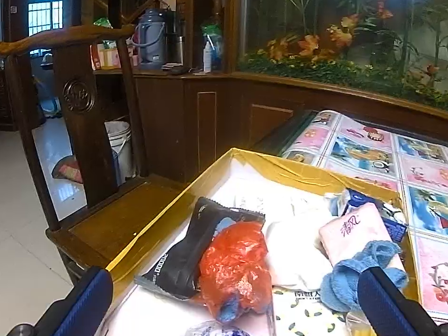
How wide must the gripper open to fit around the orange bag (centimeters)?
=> 4.5 centimetres
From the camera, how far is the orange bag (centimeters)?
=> 17.9 centimetres
